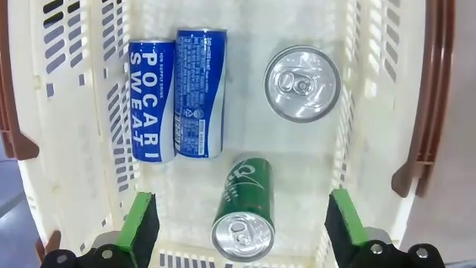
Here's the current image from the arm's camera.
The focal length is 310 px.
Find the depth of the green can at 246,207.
About 242 millimeters.
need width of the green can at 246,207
About 47 millimeters.
